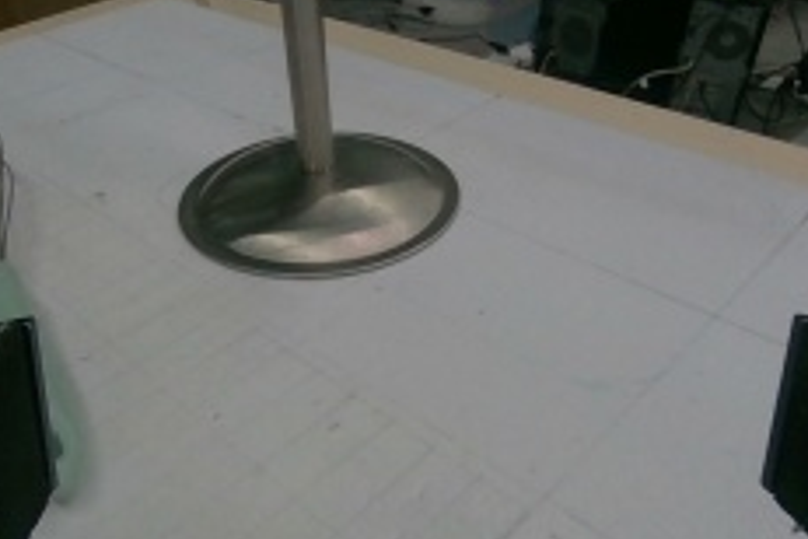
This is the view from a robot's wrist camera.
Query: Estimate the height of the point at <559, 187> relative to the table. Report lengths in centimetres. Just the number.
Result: 0
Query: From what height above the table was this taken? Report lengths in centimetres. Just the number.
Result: 20
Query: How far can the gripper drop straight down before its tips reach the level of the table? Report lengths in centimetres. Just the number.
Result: 13
